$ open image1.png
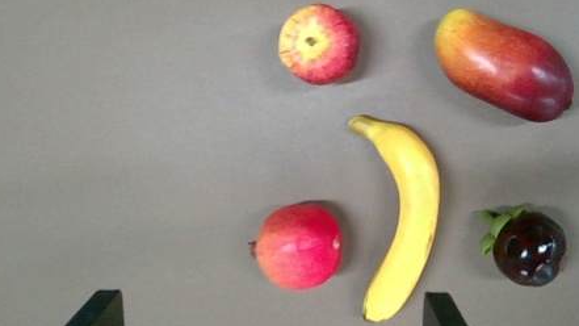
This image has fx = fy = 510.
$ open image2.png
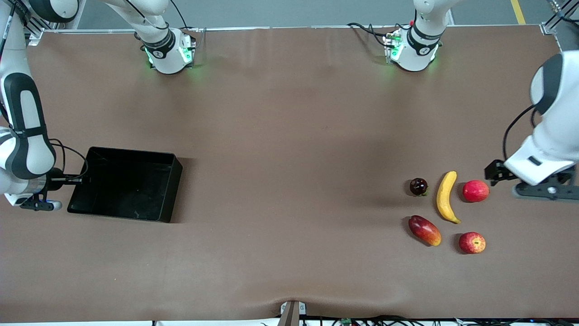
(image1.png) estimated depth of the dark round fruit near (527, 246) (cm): 40
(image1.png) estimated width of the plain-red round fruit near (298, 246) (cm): 8
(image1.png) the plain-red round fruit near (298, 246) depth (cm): 44
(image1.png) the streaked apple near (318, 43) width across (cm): 7
